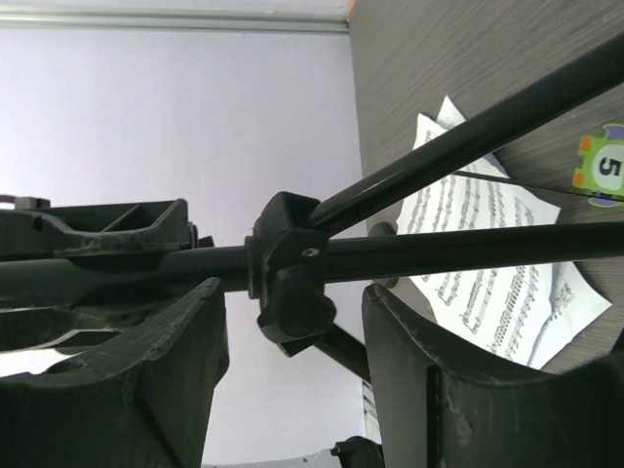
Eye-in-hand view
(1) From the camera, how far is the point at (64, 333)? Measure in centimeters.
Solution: 17.2 centimeters.
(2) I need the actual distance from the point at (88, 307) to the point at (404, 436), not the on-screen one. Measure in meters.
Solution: 0.124 meters.
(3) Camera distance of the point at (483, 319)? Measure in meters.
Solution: 0.448 meters.
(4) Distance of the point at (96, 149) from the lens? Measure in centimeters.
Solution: 76.1 centimeters.
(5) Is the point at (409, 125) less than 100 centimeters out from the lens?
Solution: Yep.
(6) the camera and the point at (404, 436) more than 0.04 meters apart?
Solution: Yep.
